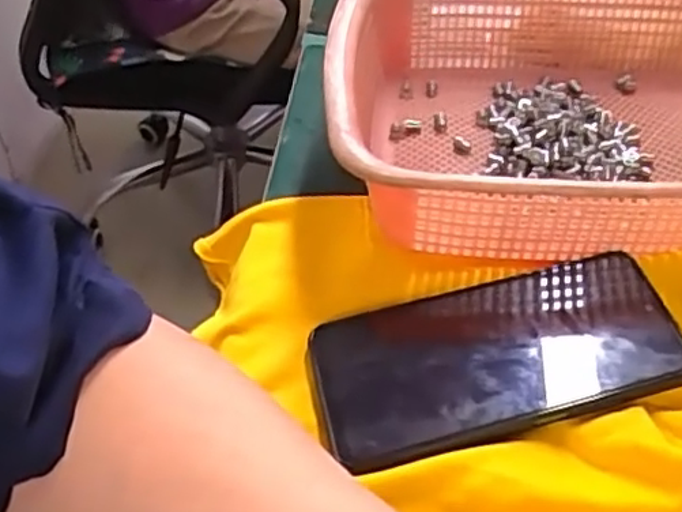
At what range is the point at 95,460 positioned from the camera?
0.853ft

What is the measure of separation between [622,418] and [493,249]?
0.352ft

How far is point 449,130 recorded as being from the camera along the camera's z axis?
18.34 inches

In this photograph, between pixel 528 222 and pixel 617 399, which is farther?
pixel 528 222

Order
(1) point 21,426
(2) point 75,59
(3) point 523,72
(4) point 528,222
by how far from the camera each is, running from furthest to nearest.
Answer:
(2) point 75,59
(3) point 523,72
(4) point 528,222
(1) point 21,426

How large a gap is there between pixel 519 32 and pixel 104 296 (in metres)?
0.334

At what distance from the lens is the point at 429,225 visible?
375mm

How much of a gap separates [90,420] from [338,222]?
0.192 metres

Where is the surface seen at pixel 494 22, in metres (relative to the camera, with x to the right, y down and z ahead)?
(0.101, -0.153, 0.497)

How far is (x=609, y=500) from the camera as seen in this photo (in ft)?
0.963

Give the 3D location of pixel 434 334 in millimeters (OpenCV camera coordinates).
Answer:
(43, 36, 354)

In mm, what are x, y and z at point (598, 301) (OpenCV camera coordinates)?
(136, 24, 398)

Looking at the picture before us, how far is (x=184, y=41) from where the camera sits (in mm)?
1164

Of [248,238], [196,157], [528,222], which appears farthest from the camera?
[196,157]

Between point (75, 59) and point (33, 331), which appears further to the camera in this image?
point (75, 59)

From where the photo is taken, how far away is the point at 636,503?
29.0cm

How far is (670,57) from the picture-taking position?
0.496 m

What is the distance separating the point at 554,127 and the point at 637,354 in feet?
0.555

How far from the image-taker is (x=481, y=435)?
1.047 ft

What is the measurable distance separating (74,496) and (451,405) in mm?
147

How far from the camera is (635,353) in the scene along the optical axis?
13.10 inches

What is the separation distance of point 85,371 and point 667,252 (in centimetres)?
26.8

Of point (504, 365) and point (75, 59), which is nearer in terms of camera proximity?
point (504, 365)
